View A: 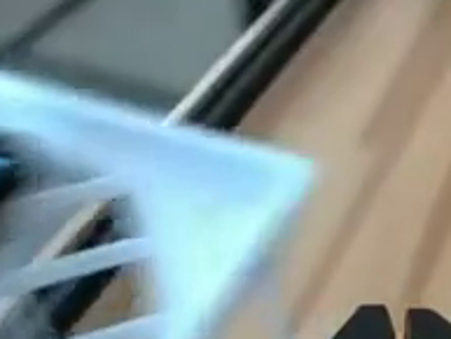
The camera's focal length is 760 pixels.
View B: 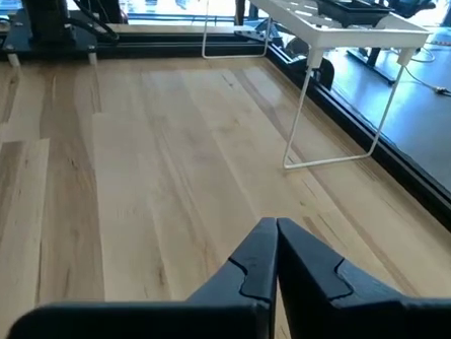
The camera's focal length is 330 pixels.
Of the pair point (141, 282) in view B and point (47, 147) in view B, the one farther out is point (47, 147) in view B.
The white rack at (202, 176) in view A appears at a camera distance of 20 cm.
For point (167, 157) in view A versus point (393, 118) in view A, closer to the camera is point (167, 157) in view A.
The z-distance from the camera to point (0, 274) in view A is 19 cm.
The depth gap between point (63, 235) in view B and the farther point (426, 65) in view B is 307 cm.
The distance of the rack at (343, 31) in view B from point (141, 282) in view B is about 26 cm.
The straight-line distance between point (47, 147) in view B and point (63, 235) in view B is 13 cm.
